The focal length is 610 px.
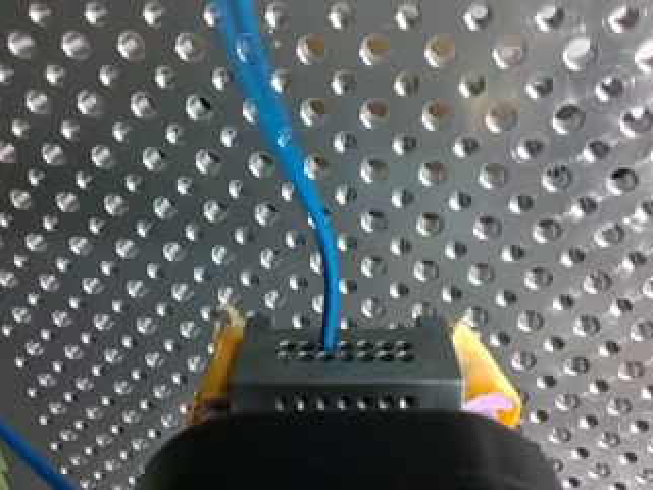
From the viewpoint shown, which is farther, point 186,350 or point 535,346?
point 186,350

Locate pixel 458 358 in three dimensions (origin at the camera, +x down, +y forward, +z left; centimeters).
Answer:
(2.1, 11.2, -2.4)

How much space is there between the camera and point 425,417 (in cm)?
8.3

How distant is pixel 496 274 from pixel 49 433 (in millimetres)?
249

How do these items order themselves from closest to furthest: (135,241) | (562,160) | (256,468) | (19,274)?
(256,468)
(562,160)
(135,241)
(19,274)

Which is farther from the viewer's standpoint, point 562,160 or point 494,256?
point 494,256

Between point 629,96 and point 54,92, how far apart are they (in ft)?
0.623

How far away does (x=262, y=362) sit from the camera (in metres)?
0.114

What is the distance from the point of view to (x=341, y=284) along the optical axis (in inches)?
9.50

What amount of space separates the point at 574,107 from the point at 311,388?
0.134 metres

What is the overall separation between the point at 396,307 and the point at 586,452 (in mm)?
113

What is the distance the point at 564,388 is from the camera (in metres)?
0.249

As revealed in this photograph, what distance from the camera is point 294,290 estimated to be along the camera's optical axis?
0.247m

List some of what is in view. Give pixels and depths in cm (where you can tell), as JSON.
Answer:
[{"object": "black connector", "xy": [345, 376], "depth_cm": 10.8}, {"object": "blue cable", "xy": [296, 166]}]

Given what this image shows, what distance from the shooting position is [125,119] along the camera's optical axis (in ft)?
0.723

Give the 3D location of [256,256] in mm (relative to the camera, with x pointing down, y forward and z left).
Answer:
(4, 242, 28)

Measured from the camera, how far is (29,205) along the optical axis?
0.249 metres

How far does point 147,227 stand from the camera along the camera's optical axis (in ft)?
0.809
